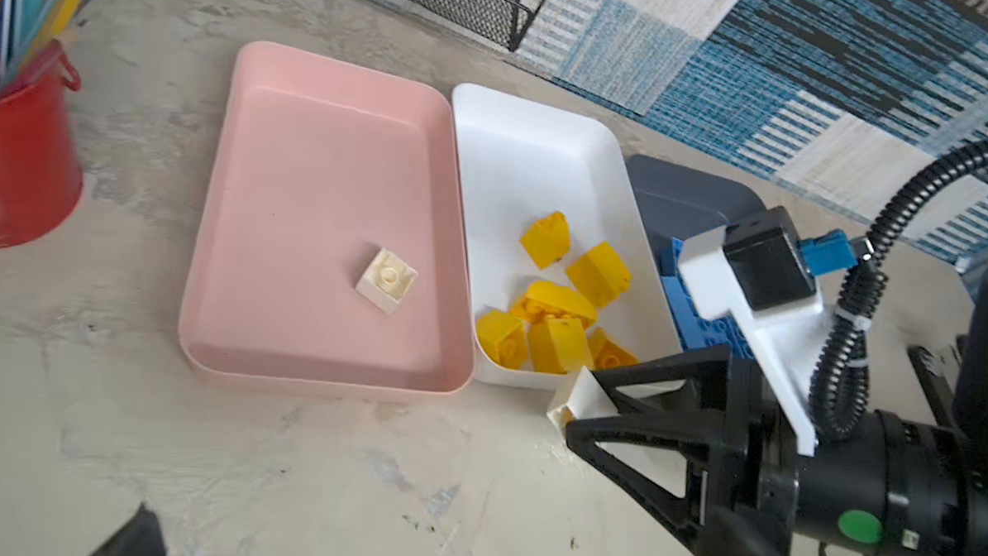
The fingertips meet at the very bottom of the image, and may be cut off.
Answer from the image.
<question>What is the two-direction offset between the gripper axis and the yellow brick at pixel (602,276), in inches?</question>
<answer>right: 5.9 in, down: 6.5 in</answer>
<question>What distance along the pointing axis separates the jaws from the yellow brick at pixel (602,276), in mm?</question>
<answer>333 mm</answer>
